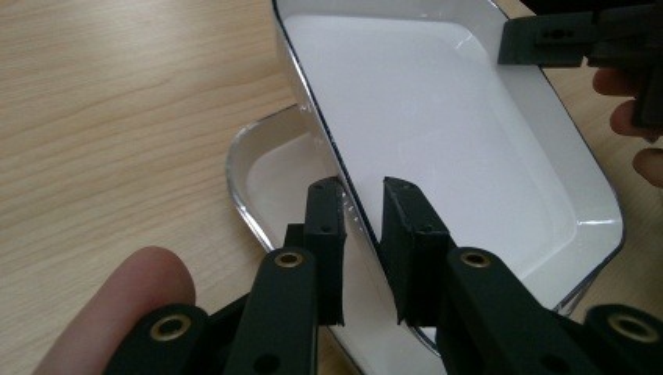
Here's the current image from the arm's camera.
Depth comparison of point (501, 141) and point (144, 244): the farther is point (501, 141).
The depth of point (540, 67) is 19.4cm.
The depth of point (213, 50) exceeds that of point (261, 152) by 3.0cm.
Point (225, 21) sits 22.5cm from the camera.
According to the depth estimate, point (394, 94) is 17.6cm from the camera.
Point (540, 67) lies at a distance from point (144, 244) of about 22.7cm.
